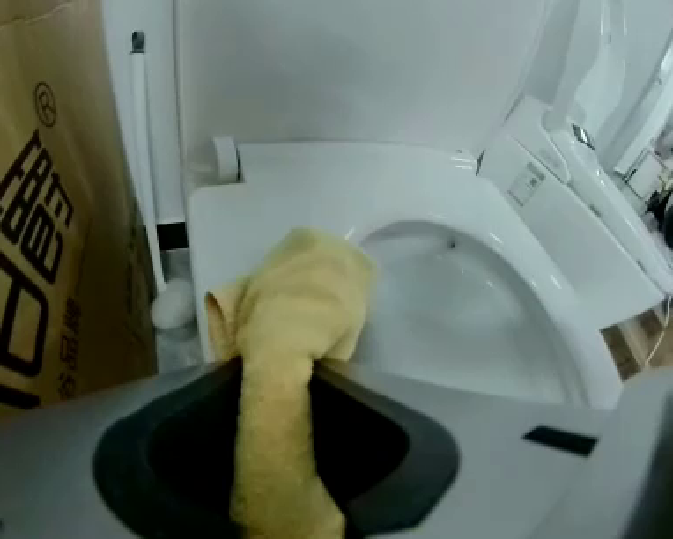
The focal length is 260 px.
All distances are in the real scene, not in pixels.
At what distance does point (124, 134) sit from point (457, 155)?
0.483 meters

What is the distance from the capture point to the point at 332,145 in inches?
8.43

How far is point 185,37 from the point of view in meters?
0.098

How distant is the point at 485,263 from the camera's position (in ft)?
1.031

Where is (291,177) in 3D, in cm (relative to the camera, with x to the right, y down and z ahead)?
(-3.1, -6.8, 18.5)

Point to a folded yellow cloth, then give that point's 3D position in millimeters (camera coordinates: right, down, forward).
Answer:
(293, 302), at (-16, 13, 103)

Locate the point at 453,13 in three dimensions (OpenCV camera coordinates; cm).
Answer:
(11.3, -20.2, 16.1)

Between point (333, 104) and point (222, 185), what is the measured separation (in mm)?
110

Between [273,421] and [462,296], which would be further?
[462,296]

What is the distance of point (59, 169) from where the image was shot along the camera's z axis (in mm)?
116

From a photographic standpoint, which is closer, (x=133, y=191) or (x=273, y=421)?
(x=273, y=421)

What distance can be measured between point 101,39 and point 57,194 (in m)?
0.243

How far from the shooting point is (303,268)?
0.114 m

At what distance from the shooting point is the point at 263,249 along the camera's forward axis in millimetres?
154

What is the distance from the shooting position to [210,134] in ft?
0.516

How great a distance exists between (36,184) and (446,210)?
32.9 centimetres

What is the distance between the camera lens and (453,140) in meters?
0.289
